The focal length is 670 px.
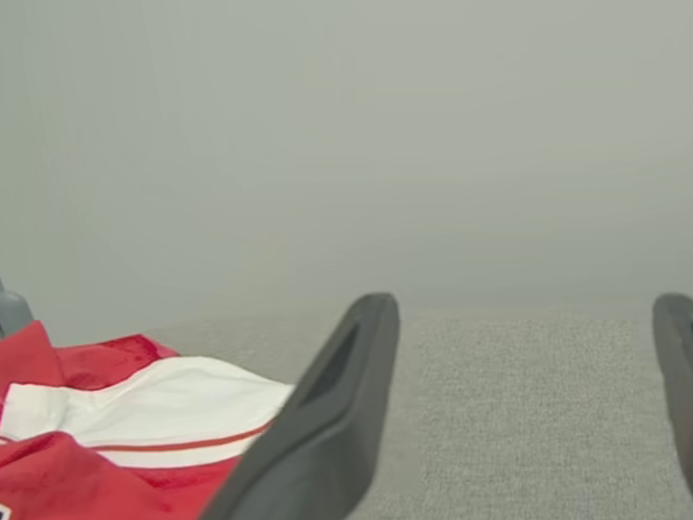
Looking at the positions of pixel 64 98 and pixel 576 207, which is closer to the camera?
pixel 576 207

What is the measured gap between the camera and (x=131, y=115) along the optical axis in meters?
0.807

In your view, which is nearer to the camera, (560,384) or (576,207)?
(560,384)

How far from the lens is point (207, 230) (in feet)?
2.758

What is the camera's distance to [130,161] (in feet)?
2.733

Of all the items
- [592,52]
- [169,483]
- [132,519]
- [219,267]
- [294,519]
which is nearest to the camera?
[294,519]

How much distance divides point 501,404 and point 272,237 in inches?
20.23

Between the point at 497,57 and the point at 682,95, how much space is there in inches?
7.44

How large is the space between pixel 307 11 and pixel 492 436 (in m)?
0.516

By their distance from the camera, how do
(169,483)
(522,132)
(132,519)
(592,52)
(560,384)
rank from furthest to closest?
1. (522,132)
2. (592,52)
3. (560,384)
4. (169,483)
5. (132,519)

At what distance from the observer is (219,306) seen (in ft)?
2.884

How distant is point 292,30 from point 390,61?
0.102 meters

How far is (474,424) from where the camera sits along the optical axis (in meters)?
0.327

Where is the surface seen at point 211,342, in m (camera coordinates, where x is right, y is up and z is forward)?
(-0.088, -0.057, 0.500)

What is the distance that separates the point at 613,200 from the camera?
0.668m

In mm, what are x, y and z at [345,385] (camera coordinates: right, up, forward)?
(0, -16, 89)

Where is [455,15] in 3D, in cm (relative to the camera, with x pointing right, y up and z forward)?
(10.3, 23.8, 65.0)

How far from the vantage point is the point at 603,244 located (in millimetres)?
691

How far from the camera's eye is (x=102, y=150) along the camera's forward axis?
0.838 m

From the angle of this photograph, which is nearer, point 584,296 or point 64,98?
point 584,296

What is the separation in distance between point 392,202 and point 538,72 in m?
0.213

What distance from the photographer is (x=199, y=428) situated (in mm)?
336

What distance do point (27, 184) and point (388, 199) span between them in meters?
0.423
